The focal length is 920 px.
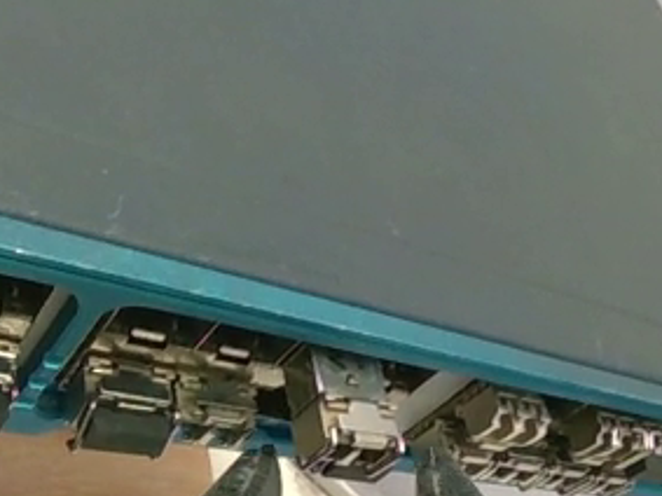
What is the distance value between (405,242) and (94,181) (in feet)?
0.18

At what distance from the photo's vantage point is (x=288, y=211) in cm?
14.0

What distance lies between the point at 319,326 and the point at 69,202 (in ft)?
0.12

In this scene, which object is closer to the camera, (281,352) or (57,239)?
(57,239)

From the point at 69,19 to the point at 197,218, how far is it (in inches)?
1.42

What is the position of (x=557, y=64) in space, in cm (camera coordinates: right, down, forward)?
(6.0, -4.8, 24.6)

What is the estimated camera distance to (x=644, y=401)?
0.17 metres

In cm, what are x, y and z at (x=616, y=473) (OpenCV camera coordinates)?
(6.0, 4.7, 18.7)

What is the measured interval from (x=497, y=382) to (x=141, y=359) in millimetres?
60

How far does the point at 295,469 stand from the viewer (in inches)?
20.71

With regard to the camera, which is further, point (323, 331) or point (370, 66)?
point (370, 66)

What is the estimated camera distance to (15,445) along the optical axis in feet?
1.40

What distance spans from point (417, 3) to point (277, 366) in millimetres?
106

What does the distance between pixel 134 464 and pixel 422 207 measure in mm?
331

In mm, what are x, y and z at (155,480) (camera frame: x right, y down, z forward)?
(-87, 116, 452)

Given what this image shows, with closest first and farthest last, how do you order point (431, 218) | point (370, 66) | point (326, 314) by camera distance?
point (326, 314)
point (431, 218)
point (370, 66)

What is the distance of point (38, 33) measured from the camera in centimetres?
13.2

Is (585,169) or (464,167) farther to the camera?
(585,169)

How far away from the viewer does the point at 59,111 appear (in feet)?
0.41

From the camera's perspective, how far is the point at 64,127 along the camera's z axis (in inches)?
4.84

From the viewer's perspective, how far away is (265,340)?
0.14 meters

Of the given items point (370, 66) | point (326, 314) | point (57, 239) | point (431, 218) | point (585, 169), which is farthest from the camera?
point (585, 169)

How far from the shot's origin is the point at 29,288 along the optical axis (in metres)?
0.12
